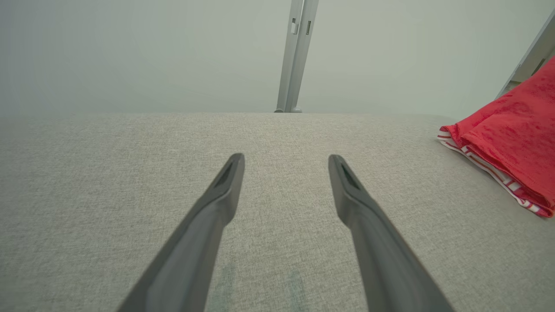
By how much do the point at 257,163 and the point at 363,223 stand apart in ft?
0.60

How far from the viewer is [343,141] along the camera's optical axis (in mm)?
315

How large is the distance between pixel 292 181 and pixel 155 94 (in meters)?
0.53

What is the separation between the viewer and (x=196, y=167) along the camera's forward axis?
0.23 m

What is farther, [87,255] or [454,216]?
[454,216]

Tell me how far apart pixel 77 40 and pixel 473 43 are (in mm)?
1246

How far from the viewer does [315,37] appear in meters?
0.61

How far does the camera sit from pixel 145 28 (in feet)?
1.60

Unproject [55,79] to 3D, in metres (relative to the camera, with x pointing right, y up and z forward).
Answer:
(-0.548, 0.172, 0.490)

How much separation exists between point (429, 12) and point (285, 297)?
2.911 ft

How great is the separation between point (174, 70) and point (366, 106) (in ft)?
2.17

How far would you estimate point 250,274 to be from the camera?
14.8 centimetres

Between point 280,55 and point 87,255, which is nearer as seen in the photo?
point 87,255

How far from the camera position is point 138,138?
25.6cm

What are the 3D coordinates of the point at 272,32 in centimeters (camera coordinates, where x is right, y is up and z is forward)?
(-1.3, 31.7, 56.9)

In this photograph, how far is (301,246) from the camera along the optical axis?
0.555ft

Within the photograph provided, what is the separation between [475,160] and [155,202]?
1.447 feet

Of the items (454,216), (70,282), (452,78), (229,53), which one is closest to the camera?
(70,282)

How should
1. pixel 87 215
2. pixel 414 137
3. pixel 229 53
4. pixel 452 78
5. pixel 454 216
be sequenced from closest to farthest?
pixel 87 215 → pixel 454 216 → pixel 414 137 → pixel 229 53 → pixel 452 78

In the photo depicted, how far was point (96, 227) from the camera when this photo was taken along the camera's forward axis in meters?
0.16

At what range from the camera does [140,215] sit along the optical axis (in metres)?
0.17

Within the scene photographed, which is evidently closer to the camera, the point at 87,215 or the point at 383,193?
the point at 87,215

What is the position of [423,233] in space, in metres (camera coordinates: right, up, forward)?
(0.139, -0.080, 0.196)
